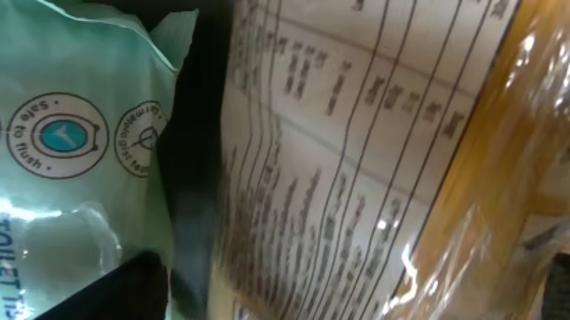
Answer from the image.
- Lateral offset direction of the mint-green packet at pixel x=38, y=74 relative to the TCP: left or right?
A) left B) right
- A
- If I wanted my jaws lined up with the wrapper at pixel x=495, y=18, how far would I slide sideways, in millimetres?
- 20mm to the right
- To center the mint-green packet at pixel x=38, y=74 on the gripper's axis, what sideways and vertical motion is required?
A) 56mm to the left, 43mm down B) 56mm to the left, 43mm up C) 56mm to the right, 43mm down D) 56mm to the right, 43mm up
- B
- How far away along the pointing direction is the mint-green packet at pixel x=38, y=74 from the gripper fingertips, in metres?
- 0.007m
